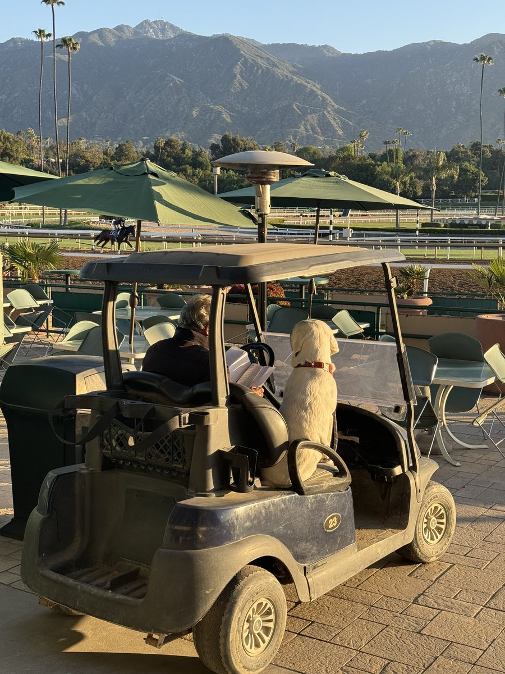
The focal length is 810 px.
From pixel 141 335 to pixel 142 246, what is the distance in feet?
93.7

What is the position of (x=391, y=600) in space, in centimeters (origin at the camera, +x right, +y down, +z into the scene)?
(72, 136, 418)

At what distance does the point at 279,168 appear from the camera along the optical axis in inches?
313

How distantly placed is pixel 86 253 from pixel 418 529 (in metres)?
27.3

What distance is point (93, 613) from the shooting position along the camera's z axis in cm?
340

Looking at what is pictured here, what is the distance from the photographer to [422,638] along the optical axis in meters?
3.77

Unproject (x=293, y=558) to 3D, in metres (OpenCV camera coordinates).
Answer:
(0.18, 0.97, 3.56)

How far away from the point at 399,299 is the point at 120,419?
10.3 m

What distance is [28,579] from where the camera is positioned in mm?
3658

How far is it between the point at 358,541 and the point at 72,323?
8894 millimetres

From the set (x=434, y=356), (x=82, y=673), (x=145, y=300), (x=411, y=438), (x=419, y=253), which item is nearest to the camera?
(x=82, y=673)

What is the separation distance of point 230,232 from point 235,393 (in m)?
40.4

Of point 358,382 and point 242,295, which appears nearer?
point 358,382

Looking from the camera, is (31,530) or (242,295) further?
(242,295)

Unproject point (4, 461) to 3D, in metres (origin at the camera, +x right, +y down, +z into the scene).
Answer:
(-2.08, 1.04, 6.80)

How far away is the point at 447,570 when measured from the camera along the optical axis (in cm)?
461

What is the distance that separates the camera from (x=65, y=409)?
370 centimetres

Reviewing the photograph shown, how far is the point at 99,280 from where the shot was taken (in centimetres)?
377

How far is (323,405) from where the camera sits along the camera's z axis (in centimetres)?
377

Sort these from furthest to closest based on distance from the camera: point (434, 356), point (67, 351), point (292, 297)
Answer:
1. point (292, 297)
2. point (67, 351)
3. point (434, 356)

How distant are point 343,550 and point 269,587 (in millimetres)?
599

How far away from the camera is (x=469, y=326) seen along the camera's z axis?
10367 millimetres

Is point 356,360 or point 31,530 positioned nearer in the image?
point 31,530
